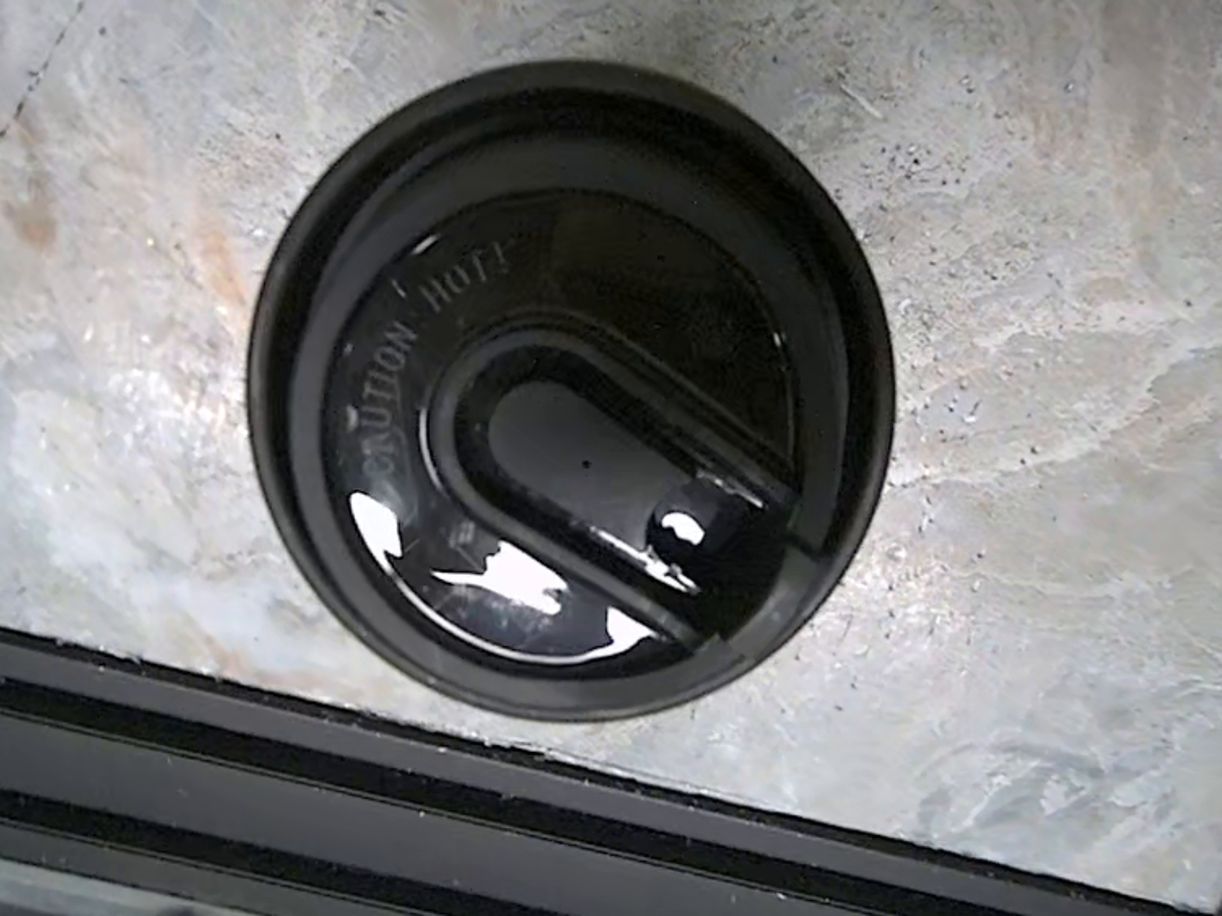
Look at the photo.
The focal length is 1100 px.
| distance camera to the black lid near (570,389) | 13.8 cm. |
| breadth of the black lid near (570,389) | 8.9 cm. |
